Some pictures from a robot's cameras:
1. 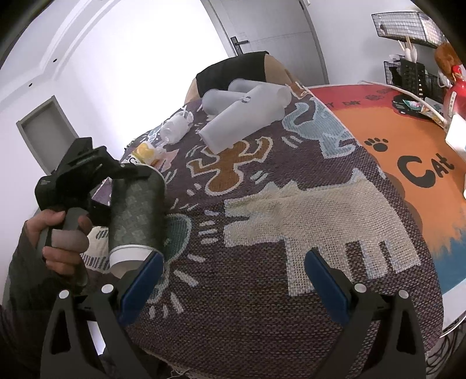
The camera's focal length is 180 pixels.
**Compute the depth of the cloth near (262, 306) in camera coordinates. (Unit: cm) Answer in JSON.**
{"value_cm": 12.4}

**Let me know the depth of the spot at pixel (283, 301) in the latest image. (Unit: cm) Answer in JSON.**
{"value_cm": 12.1}

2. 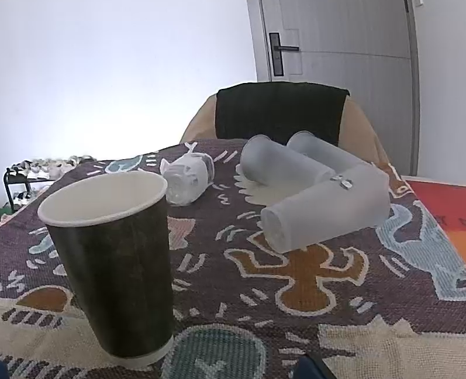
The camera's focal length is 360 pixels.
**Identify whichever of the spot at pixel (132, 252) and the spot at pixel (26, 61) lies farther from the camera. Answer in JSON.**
{"value": "spot at pixel (26, 61)"}

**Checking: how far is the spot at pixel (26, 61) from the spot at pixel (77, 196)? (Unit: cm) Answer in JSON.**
{"value_cm": 229.2}

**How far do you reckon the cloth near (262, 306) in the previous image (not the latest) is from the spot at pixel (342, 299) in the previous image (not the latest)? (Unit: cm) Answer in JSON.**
{"value_cm": 8.0}

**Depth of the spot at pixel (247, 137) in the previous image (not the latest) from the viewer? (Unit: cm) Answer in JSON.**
{"value_cm": 32.7}

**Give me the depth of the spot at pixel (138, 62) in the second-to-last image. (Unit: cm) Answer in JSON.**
{"value_cm": 133.2}

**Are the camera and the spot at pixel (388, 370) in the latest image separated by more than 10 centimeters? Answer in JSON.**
{"value": true}

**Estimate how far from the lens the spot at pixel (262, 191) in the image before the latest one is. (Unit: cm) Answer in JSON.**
{"value_cm": 20.8}

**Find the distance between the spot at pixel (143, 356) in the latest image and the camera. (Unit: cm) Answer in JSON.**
{"value_cm": 24.4}

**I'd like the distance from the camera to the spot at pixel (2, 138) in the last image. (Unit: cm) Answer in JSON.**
{"value_cm": 220.3}

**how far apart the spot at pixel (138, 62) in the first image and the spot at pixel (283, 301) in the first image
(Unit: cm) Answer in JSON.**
{"value_cm": 227.9}

